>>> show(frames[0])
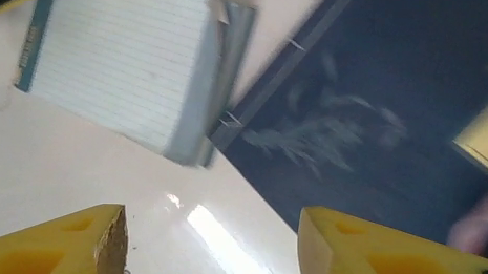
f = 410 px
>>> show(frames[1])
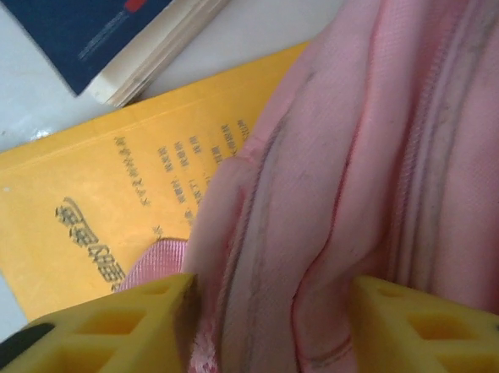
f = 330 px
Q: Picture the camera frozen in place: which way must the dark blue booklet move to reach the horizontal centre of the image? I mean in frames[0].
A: left
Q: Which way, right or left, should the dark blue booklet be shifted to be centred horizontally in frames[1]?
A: right
